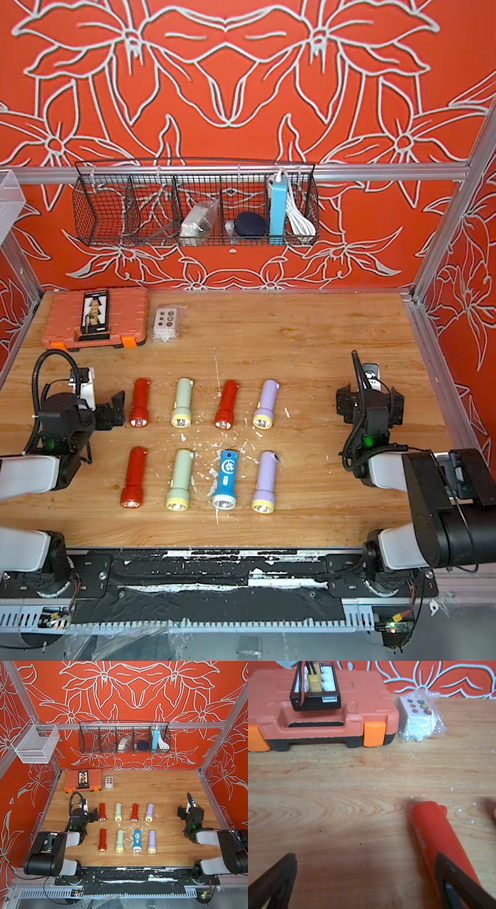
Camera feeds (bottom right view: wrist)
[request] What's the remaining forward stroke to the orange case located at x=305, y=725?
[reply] 17.1 cm or so.
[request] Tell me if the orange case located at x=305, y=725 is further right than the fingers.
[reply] No.
